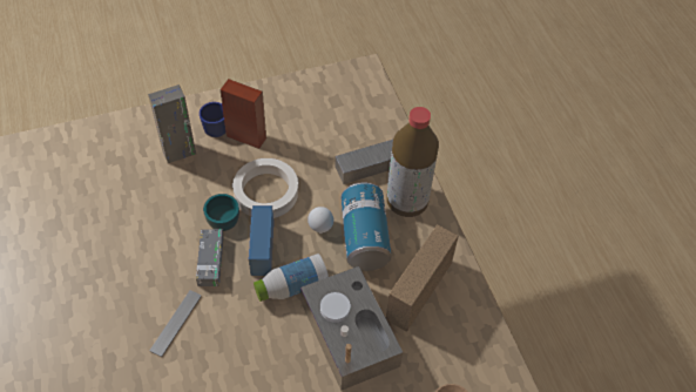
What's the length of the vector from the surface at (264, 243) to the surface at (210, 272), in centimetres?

9

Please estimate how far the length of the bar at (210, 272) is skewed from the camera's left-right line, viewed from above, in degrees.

89

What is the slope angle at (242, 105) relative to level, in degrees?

89

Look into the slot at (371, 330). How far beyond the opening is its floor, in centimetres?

3

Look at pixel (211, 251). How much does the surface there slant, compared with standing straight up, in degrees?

90

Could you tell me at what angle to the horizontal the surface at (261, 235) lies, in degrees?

0

